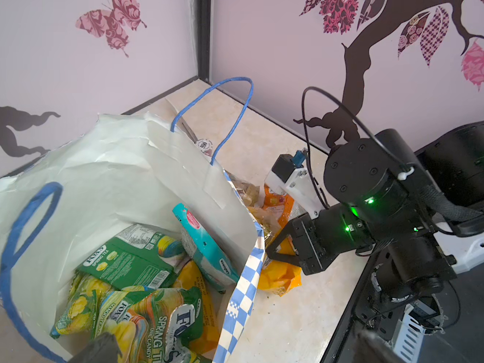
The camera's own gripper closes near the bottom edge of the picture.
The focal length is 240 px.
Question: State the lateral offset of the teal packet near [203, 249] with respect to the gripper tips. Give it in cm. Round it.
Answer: Left: 4 centimetres.

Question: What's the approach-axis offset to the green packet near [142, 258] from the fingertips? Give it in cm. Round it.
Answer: About 28 centimetres.

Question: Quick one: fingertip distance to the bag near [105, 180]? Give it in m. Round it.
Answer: About 0.33 metres.

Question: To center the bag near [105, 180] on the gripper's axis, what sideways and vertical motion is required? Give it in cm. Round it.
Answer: Left: 18 centimetres / down: 4 centimetres.

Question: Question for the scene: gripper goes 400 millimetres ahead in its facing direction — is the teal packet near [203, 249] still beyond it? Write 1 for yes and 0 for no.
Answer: 0

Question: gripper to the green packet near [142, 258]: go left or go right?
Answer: Left.

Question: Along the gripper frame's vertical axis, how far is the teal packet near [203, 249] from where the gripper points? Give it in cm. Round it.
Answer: Down: 11 centimetres.

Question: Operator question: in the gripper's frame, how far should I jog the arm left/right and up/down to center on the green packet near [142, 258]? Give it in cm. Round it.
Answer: Left: 15 centimetres / down: 17 centimetres.

